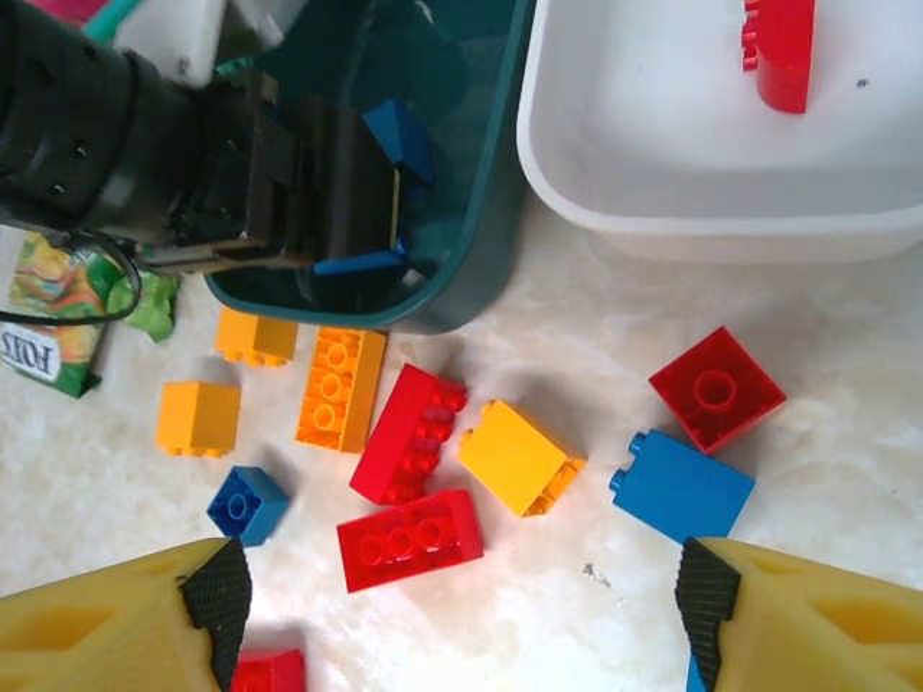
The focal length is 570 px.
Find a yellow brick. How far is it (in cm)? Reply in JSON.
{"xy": [527, 469], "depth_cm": 22.5}
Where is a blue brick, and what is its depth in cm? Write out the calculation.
Pixel: (684, 493)
Endpoints: (659, 529), (698, 451)
Size in pixels = √((698 - 659)² + (529 - 451)²) = 87 px
Real size ≈ 3.1 cm
Distance from the camera = focal length · real size / size in pixels = 570 · 3.1 / 87 = 20.3 cm
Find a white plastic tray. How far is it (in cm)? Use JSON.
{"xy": [652, 143], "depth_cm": 25.9}
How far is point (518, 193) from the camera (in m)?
0.257
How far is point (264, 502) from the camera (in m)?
0.293
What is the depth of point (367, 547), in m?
0.263
